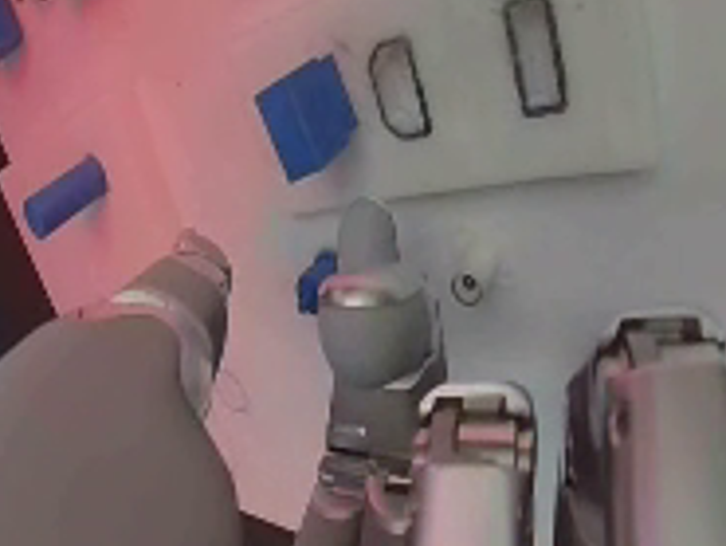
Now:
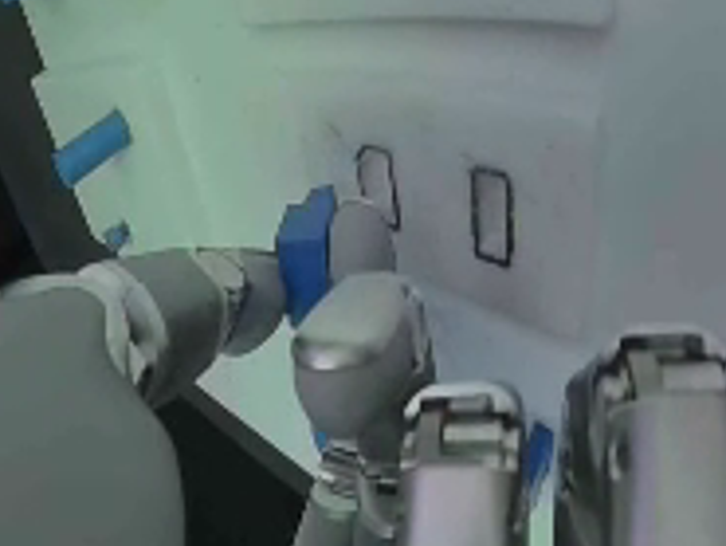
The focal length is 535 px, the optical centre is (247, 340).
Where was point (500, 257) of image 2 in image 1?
[551, 102]
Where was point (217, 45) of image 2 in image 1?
[197, 26]
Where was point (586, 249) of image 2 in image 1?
[643, 42]
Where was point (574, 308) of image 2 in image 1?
[646, 124]
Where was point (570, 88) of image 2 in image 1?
out of view
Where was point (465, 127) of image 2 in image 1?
out of view
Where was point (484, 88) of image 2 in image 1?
out of view
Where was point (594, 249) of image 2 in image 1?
[649, 47]
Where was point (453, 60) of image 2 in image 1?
out of view
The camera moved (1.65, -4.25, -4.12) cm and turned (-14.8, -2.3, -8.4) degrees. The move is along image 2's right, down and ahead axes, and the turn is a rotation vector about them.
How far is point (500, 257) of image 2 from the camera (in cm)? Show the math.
Same point in image 1: (551, 102)
Lens distortion: too large to triangulate
Depth ~ 13.5 cm
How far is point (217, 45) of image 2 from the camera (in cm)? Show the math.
Same point in image 1: (197, 26)
Lens distortion: too large to triangulate
Depth ~ 18.8 cm
